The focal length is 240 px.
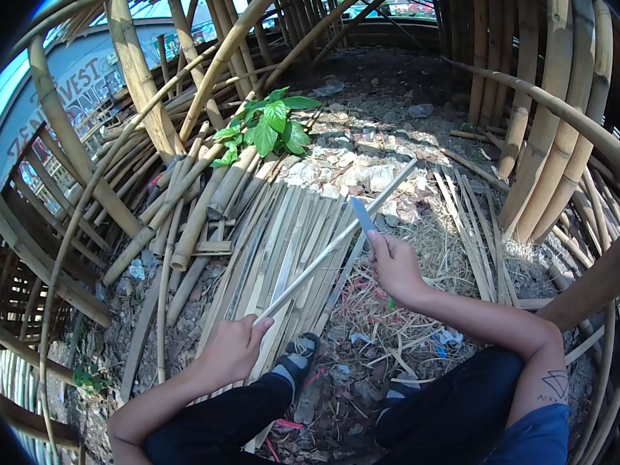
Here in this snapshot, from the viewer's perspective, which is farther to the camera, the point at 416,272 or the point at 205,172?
the point at 205,172

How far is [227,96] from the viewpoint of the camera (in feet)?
5.229

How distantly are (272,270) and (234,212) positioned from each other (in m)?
0.358

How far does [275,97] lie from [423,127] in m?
0.910

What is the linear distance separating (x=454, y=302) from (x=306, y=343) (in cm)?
45.8

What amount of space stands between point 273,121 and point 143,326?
1.087 m

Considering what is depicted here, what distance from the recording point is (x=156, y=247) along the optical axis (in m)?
0.862

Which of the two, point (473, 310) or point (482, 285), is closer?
point (473, 310)

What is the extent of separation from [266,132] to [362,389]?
1.110m

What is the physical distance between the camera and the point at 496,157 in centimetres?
95.7

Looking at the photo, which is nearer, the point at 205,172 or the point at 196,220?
the point at 196,220

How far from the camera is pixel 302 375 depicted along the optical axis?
1.887 feet

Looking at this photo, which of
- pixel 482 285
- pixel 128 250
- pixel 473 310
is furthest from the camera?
pixel 128 250

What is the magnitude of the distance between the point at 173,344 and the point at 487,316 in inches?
39.10

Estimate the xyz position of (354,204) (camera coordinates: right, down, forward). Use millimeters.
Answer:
(67, -43, 356)

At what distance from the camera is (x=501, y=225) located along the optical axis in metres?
0.695

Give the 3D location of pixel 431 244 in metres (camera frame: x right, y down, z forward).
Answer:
(0.435, 0.042, 0.780)

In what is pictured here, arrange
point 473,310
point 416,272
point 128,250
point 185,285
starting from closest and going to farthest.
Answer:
point 473,310, point 416,272, point 185,285, point 128,250

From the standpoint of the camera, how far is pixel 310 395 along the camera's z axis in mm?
592

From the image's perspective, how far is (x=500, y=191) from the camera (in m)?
0.890

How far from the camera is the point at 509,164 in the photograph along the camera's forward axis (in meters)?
0.860

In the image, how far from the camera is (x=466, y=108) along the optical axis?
1228mm

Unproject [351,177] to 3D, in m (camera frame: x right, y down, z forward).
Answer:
(0.194, -0.262, 1.092)
